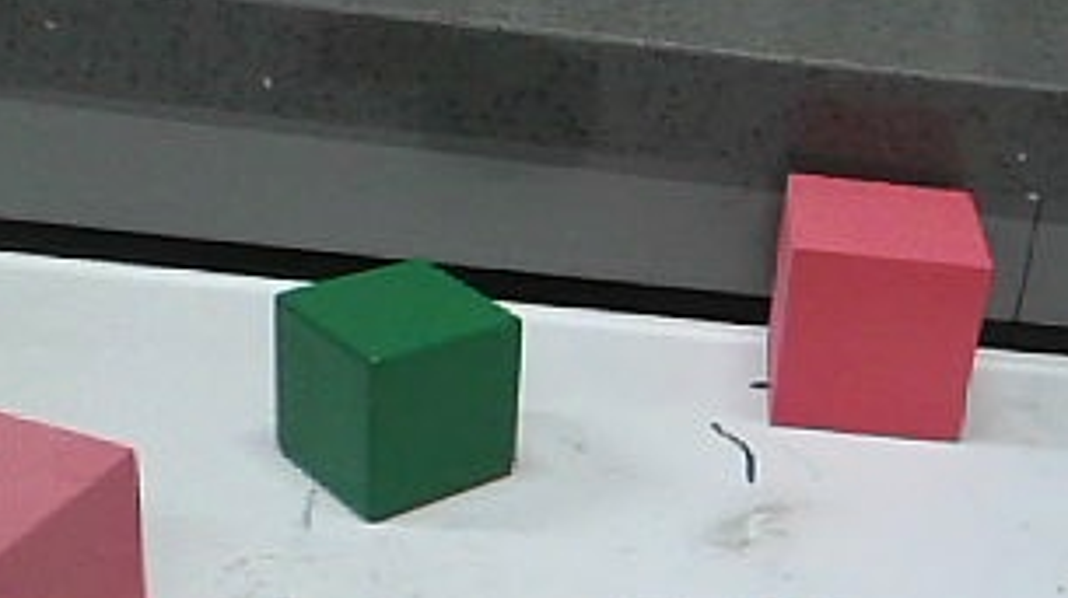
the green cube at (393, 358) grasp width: 6 cm
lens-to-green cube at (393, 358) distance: 44 cm
